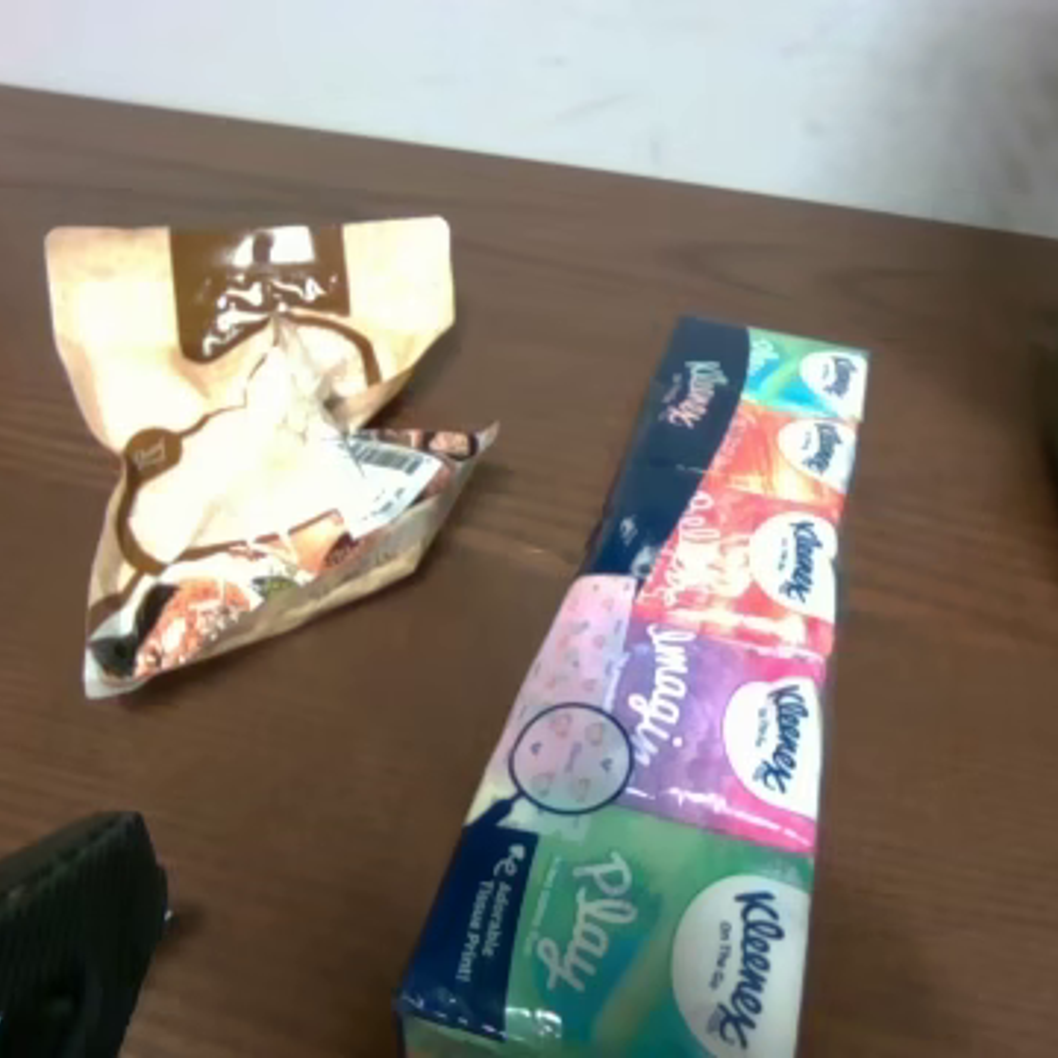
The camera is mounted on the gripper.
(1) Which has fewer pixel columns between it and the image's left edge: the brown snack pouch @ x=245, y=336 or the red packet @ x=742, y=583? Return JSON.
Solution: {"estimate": "the brown snack pouch"}
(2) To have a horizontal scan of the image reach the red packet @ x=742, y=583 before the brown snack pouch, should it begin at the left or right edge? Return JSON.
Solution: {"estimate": "right"}
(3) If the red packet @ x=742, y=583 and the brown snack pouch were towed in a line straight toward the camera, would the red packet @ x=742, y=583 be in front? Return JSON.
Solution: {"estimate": "yes"}
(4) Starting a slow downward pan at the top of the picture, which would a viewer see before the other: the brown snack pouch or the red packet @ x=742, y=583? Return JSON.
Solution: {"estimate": "the brown snack pouch"}
